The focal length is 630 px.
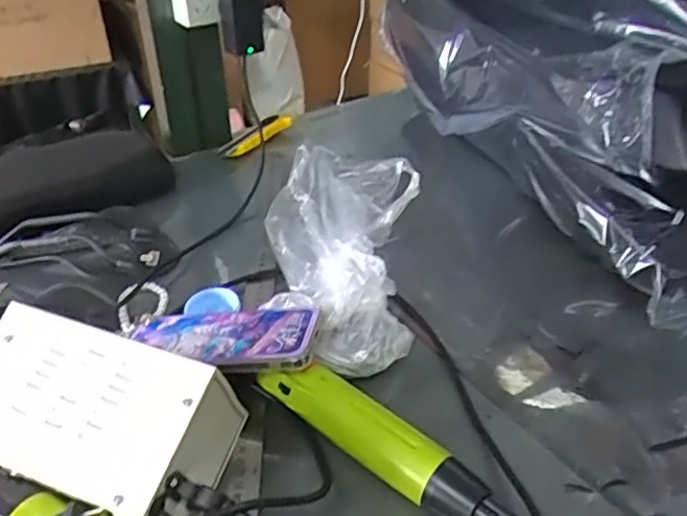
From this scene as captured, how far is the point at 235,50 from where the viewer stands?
79.3 cm

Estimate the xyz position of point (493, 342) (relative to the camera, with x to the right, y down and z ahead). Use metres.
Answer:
(0.263, 0.148, 1.115)

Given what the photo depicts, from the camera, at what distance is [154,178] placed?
2.605 feet

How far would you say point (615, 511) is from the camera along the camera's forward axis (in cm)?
43.1

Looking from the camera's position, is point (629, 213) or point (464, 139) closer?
point (629, 213)

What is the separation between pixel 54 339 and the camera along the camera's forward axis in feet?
1.321

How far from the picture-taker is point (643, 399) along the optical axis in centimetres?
68.1

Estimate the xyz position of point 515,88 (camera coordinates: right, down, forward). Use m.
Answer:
(0.187, -0.185, 0.692)

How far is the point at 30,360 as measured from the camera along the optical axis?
39.5cm

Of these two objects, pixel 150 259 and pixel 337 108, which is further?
pixel 337 108

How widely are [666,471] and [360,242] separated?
28.4 cm

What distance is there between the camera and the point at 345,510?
43.3 cm

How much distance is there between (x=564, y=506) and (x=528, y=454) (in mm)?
42

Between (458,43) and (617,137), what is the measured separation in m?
0.264

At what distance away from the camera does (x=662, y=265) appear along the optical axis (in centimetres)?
58.1

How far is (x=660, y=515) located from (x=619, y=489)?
0.029 metres

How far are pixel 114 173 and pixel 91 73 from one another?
1.667 meters

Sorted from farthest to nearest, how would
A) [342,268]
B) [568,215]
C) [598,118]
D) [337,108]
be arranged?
[337,108], [568,215], [598,118], [342,268]

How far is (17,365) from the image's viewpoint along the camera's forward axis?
1.297 ft

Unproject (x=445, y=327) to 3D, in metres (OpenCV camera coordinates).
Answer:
(0.180, 0.123, 1.122)

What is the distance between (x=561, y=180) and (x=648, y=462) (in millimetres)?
298

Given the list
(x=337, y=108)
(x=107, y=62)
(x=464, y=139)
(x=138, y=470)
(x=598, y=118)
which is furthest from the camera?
(x=107, y=62)

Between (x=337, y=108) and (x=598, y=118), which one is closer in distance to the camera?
(x=598, y=118)
